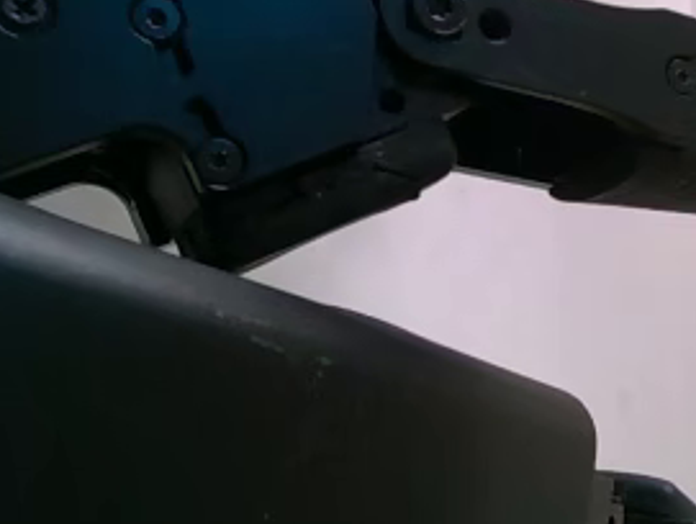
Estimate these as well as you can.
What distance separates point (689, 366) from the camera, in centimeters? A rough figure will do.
61 cm

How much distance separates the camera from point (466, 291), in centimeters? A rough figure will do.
37 cm

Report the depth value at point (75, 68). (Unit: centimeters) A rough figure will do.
8 cm

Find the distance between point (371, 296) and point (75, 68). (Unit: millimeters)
237 mm

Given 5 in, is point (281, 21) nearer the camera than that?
Yep

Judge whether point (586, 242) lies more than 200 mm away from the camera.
Yep

